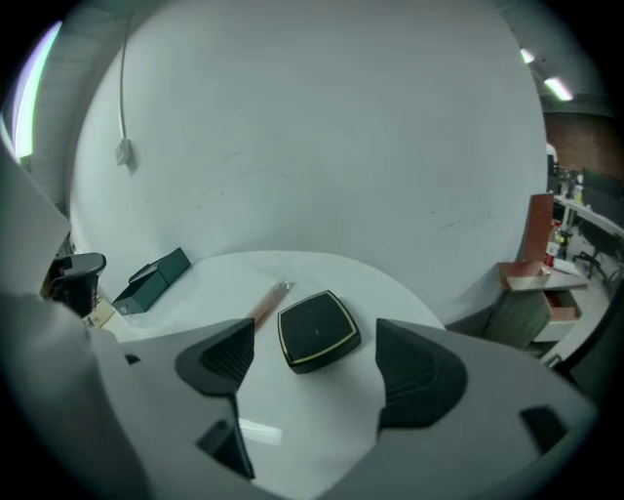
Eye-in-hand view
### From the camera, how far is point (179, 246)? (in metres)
Depth: 0.470 metres.

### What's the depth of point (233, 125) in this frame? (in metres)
0.285 metres, roughly.

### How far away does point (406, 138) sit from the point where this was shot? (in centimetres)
Around 27.2 centimetres.

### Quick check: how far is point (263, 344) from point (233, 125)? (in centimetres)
Best guess: 46.9 centimetres.

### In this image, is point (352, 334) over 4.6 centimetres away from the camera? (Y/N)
Y

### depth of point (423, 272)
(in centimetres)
Approximately 43.4 centimetres.

